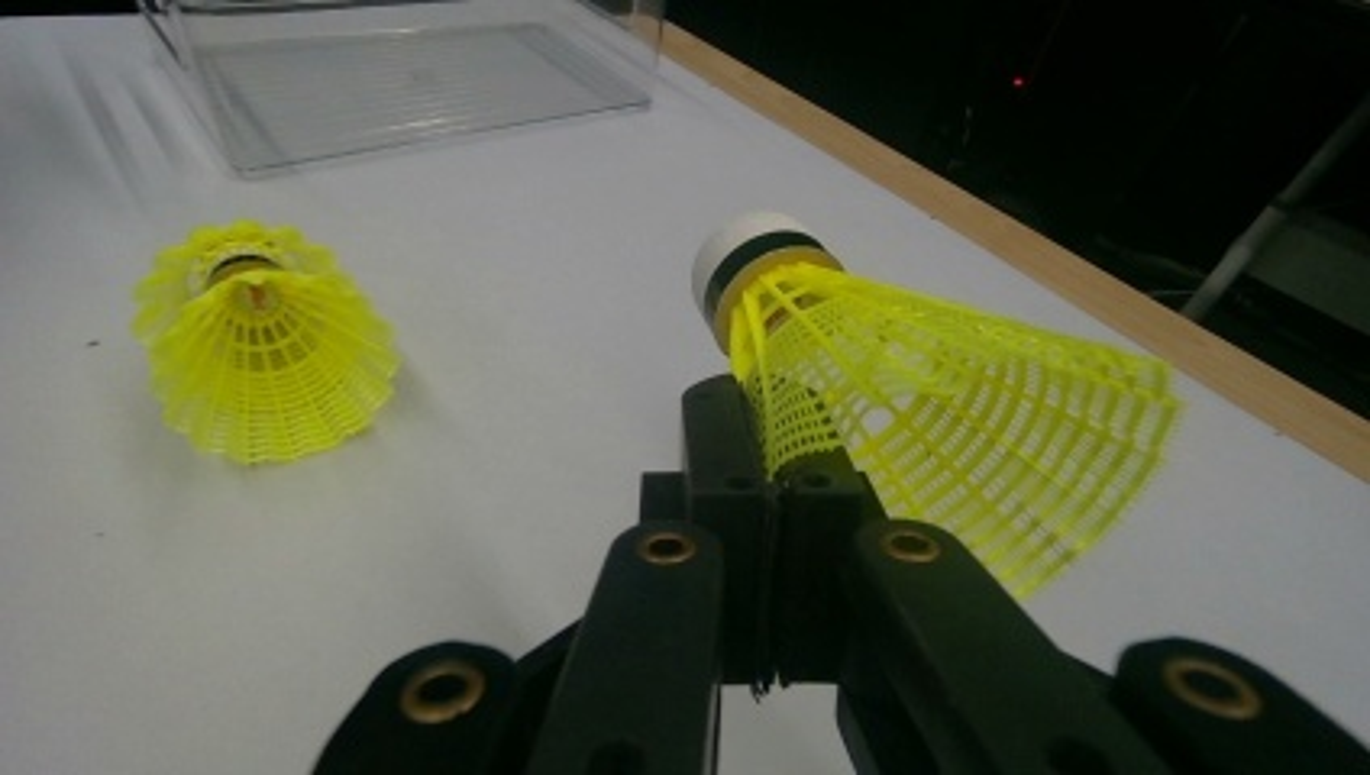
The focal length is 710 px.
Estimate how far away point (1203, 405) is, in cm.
32.4
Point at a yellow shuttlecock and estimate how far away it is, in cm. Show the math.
Pixel: (263, 334)
Edges: (225, 227), (304, 452)
Size in pixels = sqrt((304 - 225)^2 + (452 - 227)^2) = 238 px
Actual size: about 8.0 cm
Distance from the camera = focal length * actual size / size in pixels = 710 * 8.0 / 238 = 23.9 cm
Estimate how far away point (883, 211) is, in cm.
40.9
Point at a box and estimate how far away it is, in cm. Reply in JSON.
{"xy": [315, 79], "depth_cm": 32.3}
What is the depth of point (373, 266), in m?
0.301
